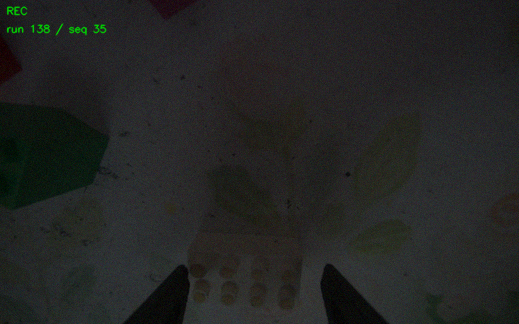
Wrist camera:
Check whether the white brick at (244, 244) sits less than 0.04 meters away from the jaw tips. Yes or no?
yes
